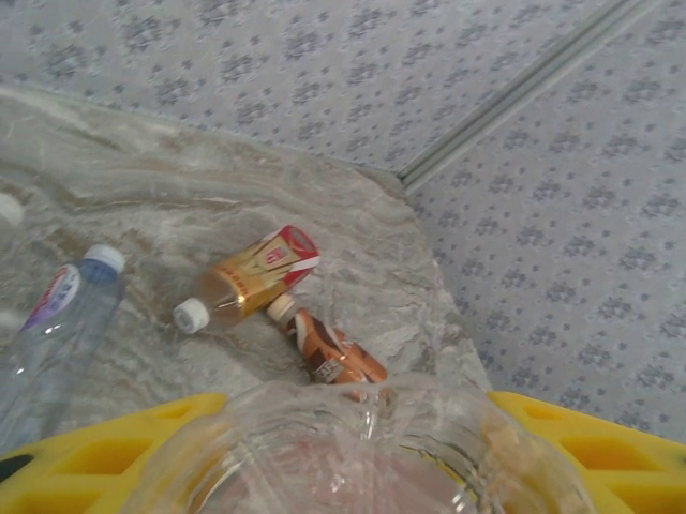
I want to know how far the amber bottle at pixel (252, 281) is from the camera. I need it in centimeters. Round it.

The camera is 43 cm from the amber bottle at pixel (252, 281).

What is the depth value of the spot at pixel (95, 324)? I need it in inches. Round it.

That's 14 in.

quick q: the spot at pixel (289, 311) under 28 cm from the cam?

No.

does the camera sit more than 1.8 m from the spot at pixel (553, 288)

No.

